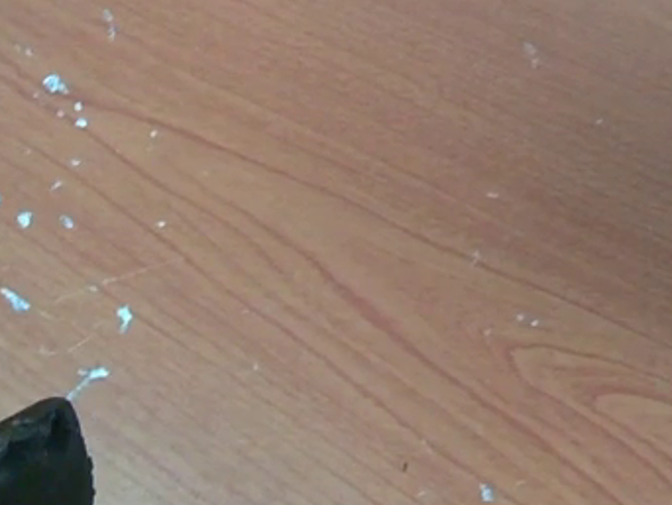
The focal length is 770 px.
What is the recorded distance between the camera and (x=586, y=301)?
0.704 feet

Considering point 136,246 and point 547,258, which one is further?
point 136,246

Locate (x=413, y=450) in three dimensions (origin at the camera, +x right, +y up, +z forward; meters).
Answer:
(0.022, -0.055, 0.219)

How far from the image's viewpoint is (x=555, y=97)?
0.734ft

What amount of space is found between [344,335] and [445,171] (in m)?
0.056

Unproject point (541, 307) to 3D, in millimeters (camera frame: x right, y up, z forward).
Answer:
(59, -16, 217)

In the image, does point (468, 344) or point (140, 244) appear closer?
point (468, 344)

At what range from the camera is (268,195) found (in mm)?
237

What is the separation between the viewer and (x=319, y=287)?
0.230 meters

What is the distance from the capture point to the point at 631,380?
21.0 centimetres

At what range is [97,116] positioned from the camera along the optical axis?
25.1cm

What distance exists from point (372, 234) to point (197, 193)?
0.055 m

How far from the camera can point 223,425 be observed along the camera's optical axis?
0.756 feet

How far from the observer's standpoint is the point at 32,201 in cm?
25.1

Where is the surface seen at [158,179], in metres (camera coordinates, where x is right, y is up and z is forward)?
(-0.054, 0.023, 0.244)

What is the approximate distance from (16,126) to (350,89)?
0.107 metres

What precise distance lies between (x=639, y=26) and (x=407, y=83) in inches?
2.92

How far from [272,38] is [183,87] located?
0.032 m

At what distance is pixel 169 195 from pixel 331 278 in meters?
0.056

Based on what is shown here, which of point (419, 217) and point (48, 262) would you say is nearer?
point (419, 217)

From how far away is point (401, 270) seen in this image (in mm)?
226
